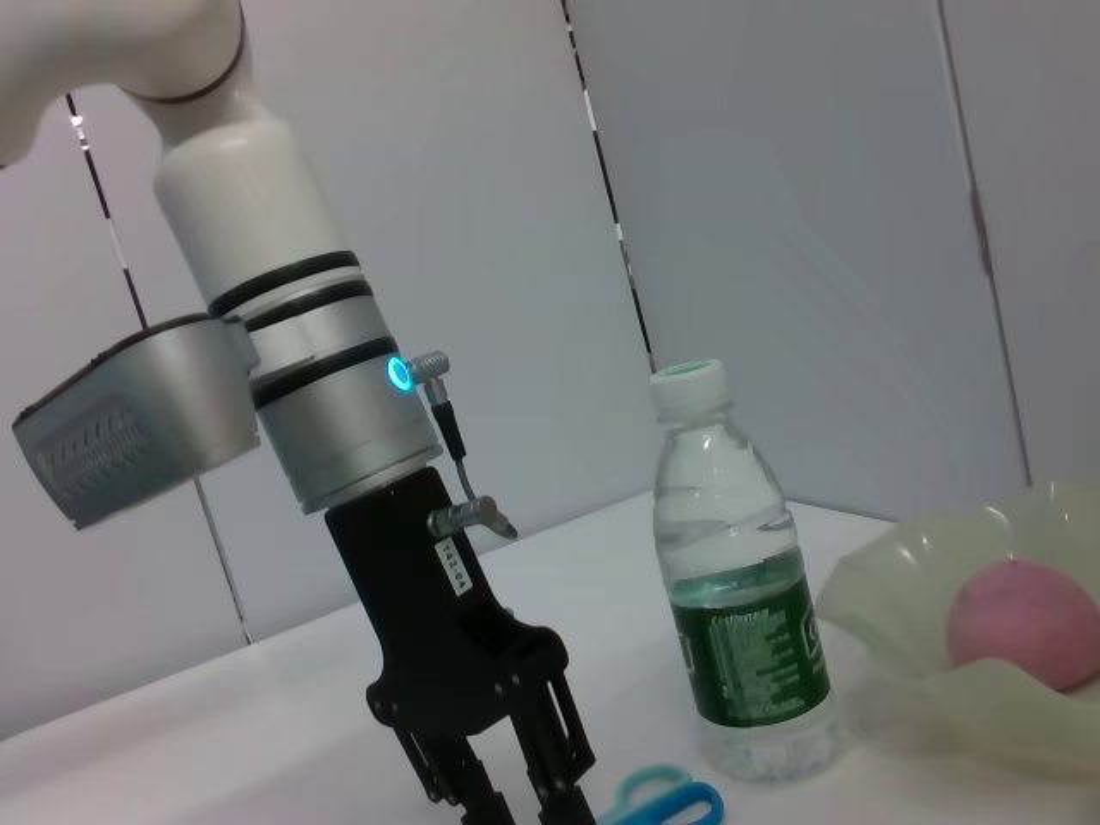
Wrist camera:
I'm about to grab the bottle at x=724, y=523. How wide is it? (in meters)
Probably around 0.057 m.
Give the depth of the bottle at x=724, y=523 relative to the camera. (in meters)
Roughly 0.422 m.
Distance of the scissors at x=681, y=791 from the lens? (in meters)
Estimated at 0.440 m.
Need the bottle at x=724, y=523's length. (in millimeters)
178 mm, roughly.
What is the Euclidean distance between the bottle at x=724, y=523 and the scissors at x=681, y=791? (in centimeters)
~11.7 cm
